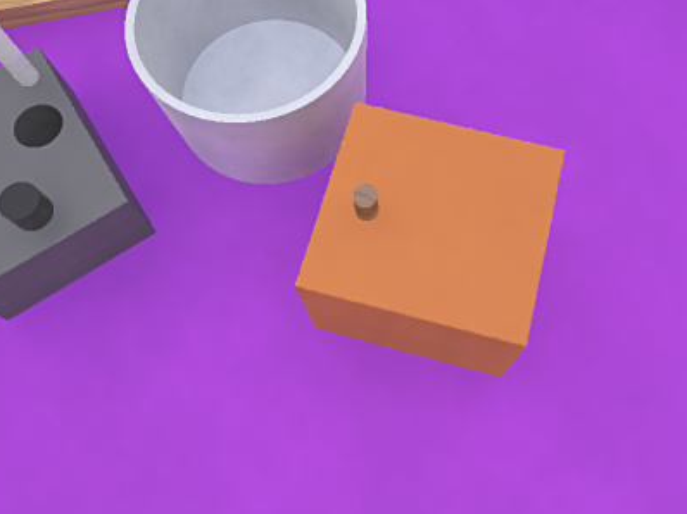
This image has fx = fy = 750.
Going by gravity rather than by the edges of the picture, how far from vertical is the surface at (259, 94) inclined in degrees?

Around 90°

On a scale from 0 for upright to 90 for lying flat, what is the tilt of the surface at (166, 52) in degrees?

Around 3°

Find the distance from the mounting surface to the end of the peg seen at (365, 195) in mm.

Around 15 mm

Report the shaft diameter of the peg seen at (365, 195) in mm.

Around 9 mm

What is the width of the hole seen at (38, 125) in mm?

Around 22 mm

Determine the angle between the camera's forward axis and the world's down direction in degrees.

Around 18°

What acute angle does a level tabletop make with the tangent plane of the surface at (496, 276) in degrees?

Around 0°

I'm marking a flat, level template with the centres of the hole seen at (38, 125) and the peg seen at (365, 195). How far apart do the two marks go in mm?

Around 161 mm

